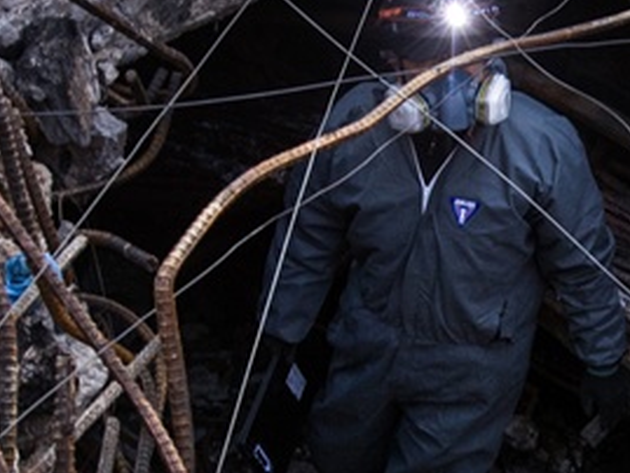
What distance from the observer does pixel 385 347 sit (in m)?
4.84

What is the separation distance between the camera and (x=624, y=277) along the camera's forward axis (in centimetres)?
548

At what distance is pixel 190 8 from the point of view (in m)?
5.14

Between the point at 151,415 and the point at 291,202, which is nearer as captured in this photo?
the point at 151,415

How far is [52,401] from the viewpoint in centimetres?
389

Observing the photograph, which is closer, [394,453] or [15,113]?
[15,113]

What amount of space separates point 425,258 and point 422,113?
0.50 m

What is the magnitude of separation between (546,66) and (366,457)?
184cm

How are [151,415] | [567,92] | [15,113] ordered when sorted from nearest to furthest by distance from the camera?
[151,415]
[15,113]
[567,92]

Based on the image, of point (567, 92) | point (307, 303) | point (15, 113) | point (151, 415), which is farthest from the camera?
point (567, 92)

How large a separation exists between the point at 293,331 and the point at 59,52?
114 cm

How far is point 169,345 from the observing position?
9.57 feet

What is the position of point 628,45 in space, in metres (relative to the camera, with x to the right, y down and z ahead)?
(1.22, -0.74, 5.93)

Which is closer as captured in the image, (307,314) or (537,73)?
(307,314)

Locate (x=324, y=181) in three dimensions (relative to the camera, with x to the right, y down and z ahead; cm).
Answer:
(3, -17, 471)

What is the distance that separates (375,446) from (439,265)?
0.87m

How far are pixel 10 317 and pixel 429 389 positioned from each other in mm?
2055

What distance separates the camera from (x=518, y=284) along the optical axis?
15.5ft

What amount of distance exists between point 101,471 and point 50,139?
1.33 m

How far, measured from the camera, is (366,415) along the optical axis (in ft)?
16.5

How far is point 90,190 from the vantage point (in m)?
4.81

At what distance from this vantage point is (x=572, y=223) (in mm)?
4578

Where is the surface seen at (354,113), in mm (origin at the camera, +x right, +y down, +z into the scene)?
(119, -367, 4615)
